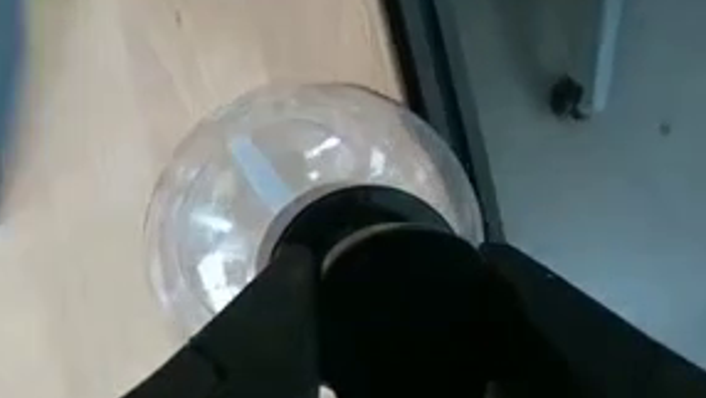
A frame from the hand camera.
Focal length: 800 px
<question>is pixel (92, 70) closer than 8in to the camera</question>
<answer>No.</answer>
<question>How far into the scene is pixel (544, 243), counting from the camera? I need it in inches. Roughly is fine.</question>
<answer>Approximately 45in.</answer>
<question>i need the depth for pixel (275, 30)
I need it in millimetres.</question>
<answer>The depth is 295mm.</answer>
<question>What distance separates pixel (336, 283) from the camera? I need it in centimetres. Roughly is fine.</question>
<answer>10cm.</answer>
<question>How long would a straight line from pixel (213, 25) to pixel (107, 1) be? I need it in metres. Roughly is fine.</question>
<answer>I get 0.04m.</answer>
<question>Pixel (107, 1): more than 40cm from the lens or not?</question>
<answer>No.</answer>
